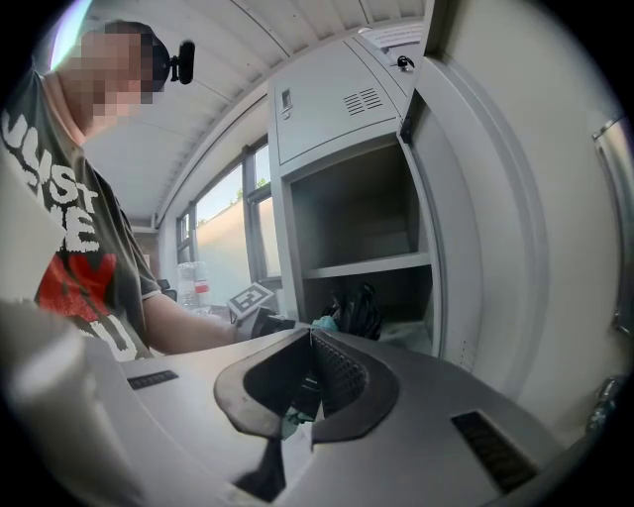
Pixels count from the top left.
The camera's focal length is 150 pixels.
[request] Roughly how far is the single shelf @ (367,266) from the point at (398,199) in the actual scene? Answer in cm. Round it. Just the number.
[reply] 44
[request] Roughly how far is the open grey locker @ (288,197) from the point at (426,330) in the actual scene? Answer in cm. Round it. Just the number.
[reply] 48
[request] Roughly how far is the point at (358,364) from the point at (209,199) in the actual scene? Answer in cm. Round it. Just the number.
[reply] 259
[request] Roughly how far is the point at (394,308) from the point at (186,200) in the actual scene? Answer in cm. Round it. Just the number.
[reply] 323
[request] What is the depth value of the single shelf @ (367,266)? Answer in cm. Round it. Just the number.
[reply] 27
